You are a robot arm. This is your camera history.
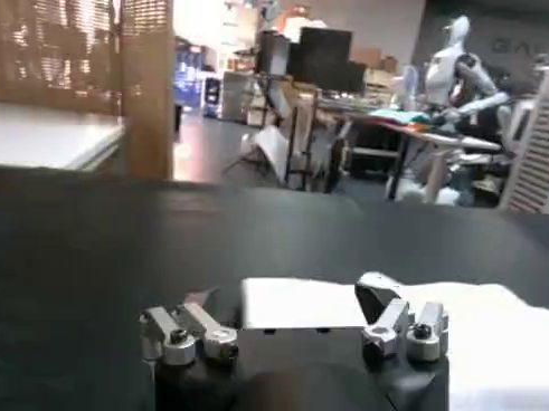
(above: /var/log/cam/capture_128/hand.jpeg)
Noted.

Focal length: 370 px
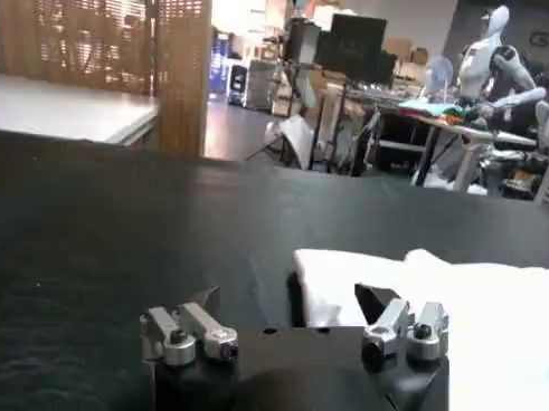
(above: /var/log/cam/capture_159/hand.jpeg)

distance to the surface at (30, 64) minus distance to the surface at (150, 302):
0.91 metres
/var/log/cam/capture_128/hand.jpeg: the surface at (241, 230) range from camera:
0.47 metres
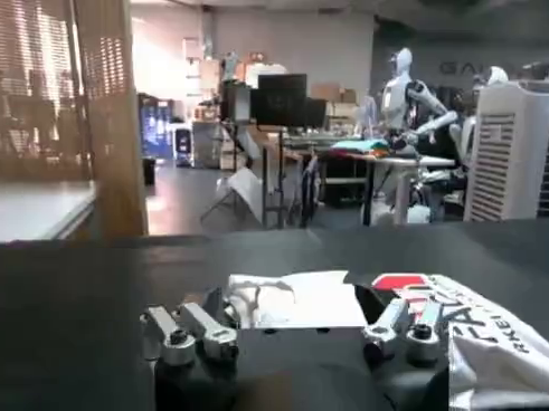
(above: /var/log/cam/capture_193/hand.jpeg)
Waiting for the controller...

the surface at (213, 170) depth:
6.36 metres
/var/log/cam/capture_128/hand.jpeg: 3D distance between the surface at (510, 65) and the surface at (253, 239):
7.16 metres
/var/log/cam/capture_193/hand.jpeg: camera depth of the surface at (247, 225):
3.49 metres
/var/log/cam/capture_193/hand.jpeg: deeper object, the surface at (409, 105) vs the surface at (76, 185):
the surface at (409, 105)
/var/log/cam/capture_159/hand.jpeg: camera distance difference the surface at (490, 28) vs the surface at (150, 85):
1.41 metres
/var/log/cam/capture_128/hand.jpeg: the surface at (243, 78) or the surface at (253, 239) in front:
the surface at (253, 239)
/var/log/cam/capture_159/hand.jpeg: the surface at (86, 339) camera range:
0.23 metres
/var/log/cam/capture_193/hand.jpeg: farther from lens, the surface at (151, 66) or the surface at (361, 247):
the surface at (151, 66)
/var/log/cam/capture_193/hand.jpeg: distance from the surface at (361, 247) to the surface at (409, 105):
2.80 metres
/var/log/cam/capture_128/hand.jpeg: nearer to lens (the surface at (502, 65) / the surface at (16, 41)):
the surface at (16, 41)
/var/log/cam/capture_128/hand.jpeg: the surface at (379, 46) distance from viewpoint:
6.42 metres
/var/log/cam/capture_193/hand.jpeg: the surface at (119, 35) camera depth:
0.97 metres
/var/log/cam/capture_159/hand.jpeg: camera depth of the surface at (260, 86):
6.11 metres
